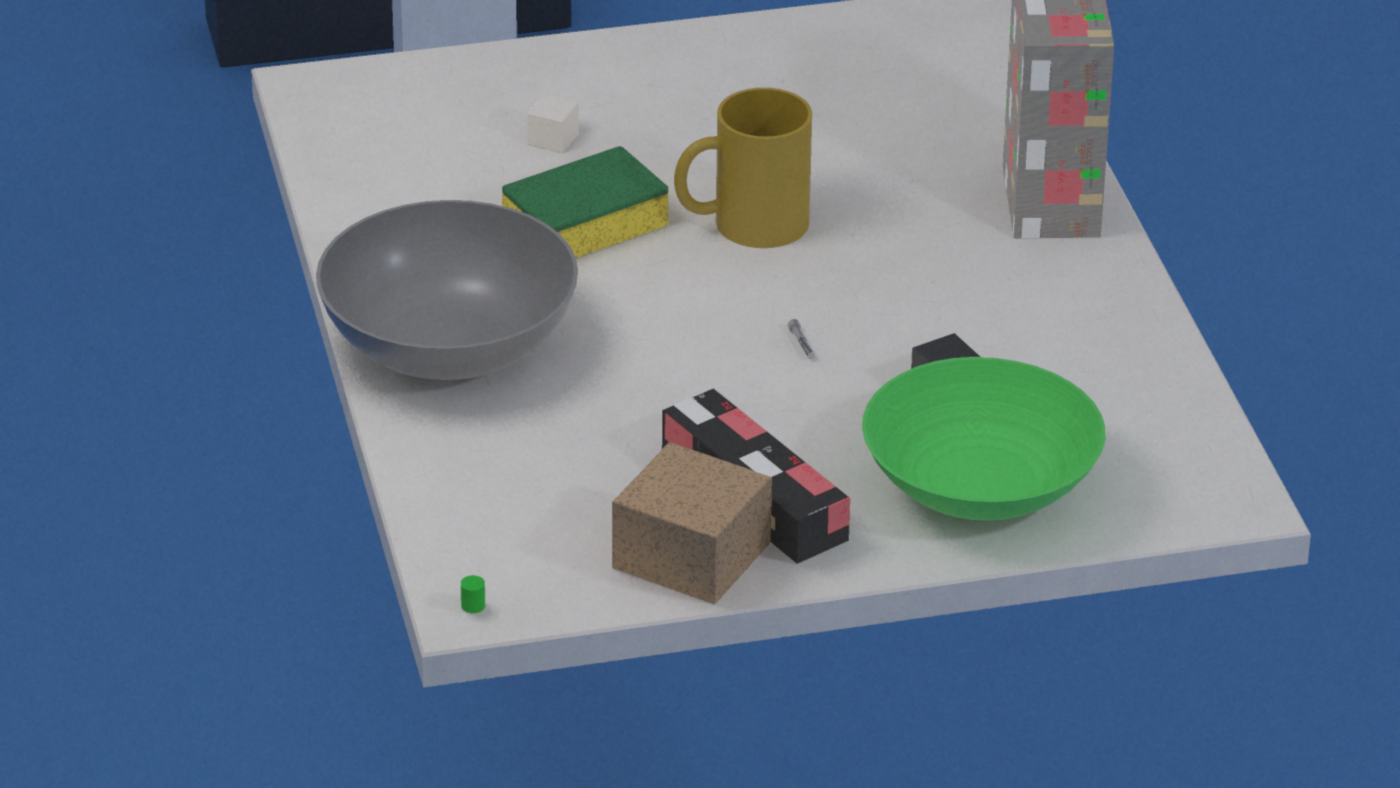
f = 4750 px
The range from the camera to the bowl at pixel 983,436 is 11.2 ft.
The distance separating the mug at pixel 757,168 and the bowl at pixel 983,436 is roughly 1.0 ft.
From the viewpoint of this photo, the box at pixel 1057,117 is 11.7 ft away.
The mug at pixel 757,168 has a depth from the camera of 11.7 ft.
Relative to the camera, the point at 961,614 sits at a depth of 14.3 ft.
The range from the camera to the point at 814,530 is 10.8 ft.
